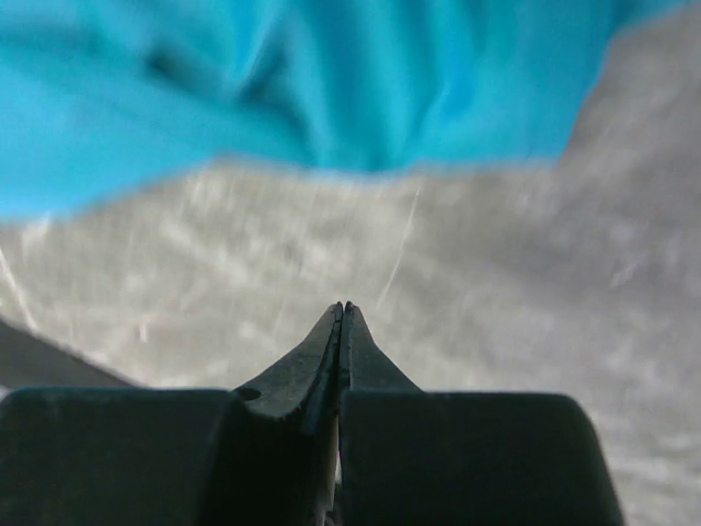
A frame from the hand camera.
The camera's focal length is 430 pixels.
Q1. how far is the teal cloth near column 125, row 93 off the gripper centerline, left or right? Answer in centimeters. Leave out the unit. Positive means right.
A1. -6.6

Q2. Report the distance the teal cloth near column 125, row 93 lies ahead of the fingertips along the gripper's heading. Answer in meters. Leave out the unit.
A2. 0.040

